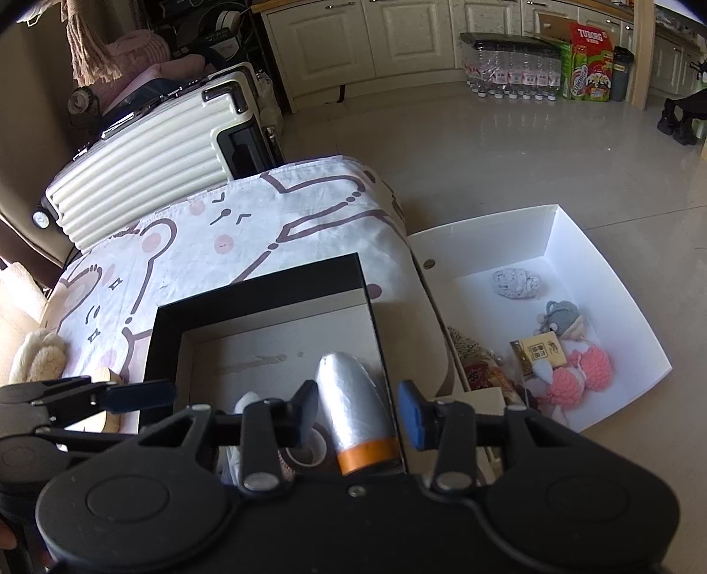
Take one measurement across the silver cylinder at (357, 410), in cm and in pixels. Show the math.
Physical size ≈ 4.8 cm
Endpoints: (326, 420), (388, 402)
Size in the image = √((388 - 326)² + (420 - 402)²) = 65 px
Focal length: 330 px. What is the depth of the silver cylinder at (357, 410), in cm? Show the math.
Depth = focal length × physical size / size in the image = 330 × 4.8 / 65 = 24.4 cm
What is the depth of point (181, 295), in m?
0.380
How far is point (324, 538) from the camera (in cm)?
4.3
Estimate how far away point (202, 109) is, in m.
0.409
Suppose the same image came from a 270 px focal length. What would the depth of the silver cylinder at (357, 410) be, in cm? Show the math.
Depth = focal length × physical size / size in the image = 270 × 4.8 / 65 = 19.9 cm
